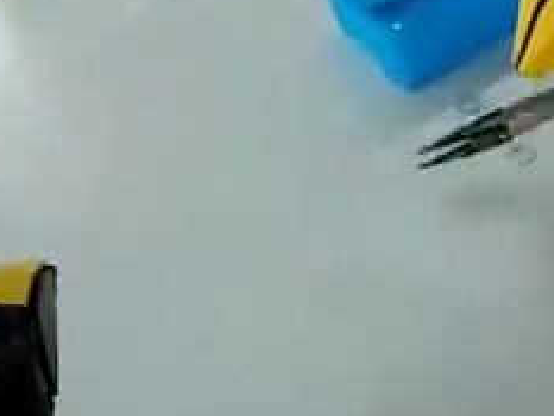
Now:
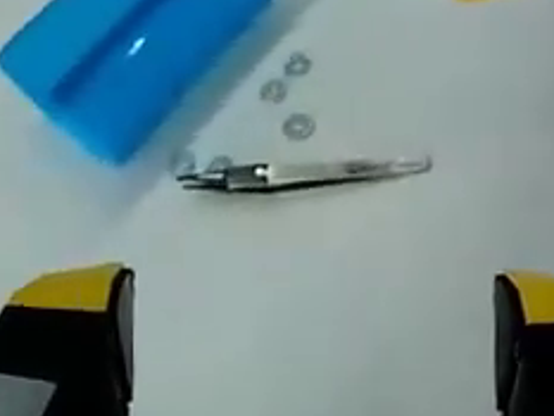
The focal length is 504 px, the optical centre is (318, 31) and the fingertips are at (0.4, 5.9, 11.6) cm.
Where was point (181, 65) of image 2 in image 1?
[484, 26]
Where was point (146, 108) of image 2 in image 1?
[447, 50]
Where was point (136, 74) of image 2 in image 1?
[443, 21]
